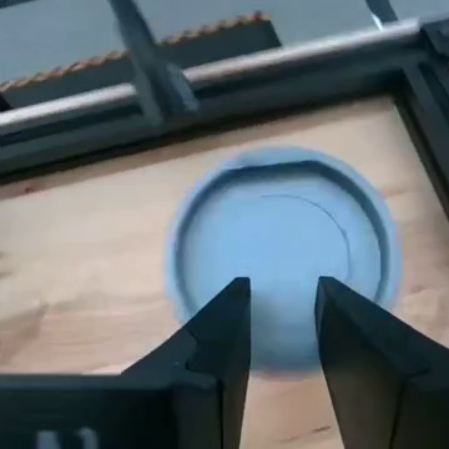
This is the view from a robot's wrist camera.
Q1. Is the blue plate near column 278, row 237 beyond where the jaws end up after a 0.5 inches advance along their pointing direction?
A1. Yep

